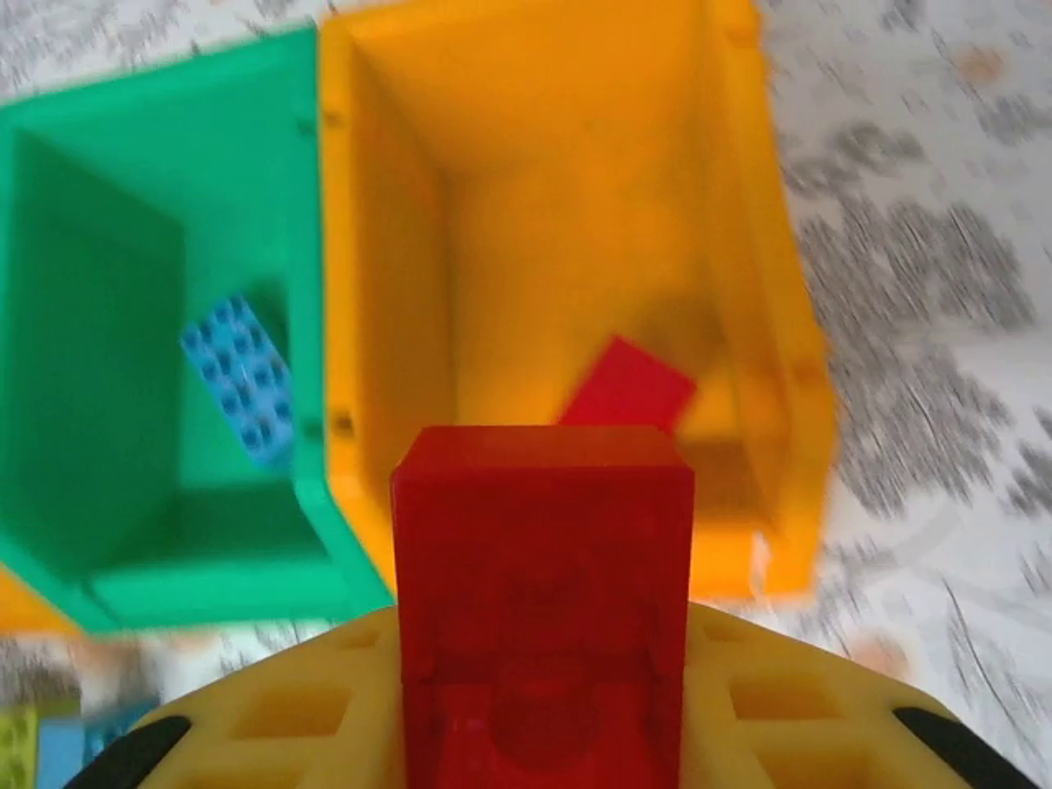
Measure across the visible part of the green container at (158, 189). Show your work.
Real size ≈ 18.0 cm
Edges: (128, 78), (201, 621)
Size in the image = √((201 − 128)² + (621 − 78)²) = 548 px
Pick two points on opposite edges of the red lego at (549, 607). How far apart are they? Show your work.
Real size ≈ 2.9 cm
Edges: (400, 607), (686, 607)
Size in the image = 686 − 400 = 286 px
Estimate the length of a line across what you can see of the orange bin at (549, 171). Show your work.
Real size ≈ 12.3 cm
Edges: (326, 303), (806, 294)
Size in the image = √((806 − 326)² + (303 − 294)²) = 480 px
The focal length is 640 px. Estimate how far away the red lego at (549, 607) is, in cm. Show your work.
Depth = focal length × real size / size in the image = 640 × 2.9 / 286 = 6.5 cm
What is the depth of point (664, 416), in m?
0.191
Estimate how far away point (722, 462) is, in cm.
21.5
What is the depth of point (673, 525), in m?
0.064
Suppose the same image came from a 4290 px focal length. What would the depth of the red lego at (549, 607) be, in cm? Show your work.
Depth = focal length × real size / size in the image = 4290 × 2.9 / 286 = 43.5 cm
